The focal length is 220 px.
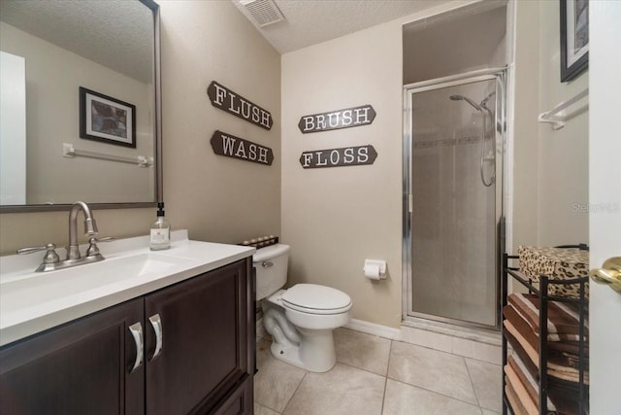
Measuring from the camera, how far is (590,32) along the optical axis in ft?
1.54

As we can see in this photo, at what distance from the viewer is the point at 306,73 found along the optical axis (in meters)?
1.96

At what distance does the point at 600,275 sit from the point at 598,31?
0.50 m

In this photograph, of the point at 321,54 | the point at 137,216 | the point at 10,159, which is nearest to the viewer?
the point at 10,159

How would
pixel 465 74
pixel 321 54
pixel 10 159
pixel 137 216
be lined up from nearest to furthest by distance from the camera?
pixel 10 159
pixel 137 216
pixel 465 74
pixel 321 54

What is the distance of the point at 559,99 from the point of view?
1147 mm

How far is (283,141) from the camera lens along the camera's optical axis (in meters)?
2.04

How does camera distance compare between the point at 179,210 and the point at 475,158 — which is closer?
the point at 179,210

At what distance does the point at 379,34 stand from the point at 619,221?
6.14ft

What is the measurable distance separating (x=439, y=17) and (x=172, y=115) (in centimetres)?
190

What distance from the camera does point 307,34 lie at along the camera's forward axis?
1.80 meters

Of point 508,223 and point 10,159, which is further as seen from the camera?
point 508,223

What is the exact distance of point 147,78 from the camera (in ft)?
3.51

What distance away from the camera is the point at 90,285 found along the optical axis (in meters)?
0.74

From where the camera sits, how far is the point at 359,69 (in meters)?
1.77

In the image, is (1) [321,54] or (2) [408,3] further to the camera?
(1) [321,54]

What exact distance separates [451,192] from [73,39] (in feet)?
7.89

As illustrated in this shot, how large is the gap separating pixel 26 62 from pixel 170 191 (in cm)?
62

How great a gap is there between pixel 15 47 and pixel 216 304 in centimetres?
108

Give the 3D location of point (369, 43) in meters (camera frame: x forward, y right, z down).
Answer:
(1.74, 0.46, -1.28)

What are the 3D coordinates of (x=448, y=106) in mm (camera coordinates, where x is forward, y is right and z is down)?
(1777, 1104, -806)

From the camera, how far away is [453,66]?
7.51 feet

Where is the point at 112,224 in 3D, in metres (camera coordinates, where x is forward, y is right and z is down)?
(0.95, -0.84, 0.07)
